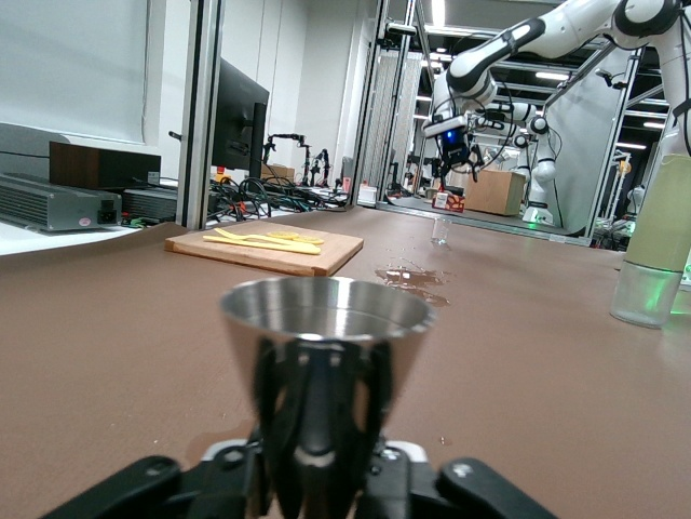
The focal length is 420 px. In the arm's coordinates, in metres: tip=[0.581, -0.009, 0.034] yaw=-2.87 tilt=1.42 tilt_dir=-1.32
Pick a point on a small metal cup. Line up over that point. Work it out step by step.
Small metal cup: at (324, 323)
Going straight down, the gripper lands at: (322, 422)
Error right in the image ≈ -0.003 m
Error up in the image ≈ -0.013 m (measured in the arm's xy plane; from this camera angle, the point appears above the landing spot)
Image right, in the arm's axes = (cos(yaw), sin(yaw)) = (cos(-2.87), sin(-2.87)) = (-0.963, -0.268)
Image up, in the arm's axes = (-sin(yaw), cos(yaw)) = (0.268, -0.963)
Move = error right * image right + error up * image up = -0.003 * (-0.963, -0.268) + (-0.013) * (0.268, -0.963) = (-0.001, 0.013) m
Goal = tip + move = (0.581, -0.009) + (-0.001, 0.013) = (0.580, 0.004) m
Distance to move = sqrt((-0.001)^2 + 0.013^2) = 0.013 m
Lined up before the move (within 0.02 m)? 0.013 < 0.02, so yes
